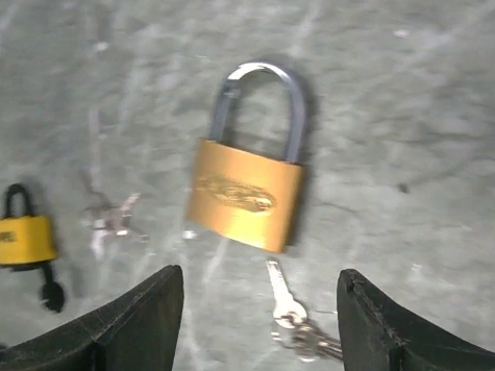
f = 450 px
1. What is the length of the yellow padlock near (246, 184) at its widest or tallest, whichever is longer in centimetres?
9.9
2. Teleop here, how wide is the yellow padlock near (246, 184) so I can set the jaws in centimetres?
5.9
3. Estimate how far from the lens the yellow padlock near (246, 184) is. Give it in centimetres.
25.0
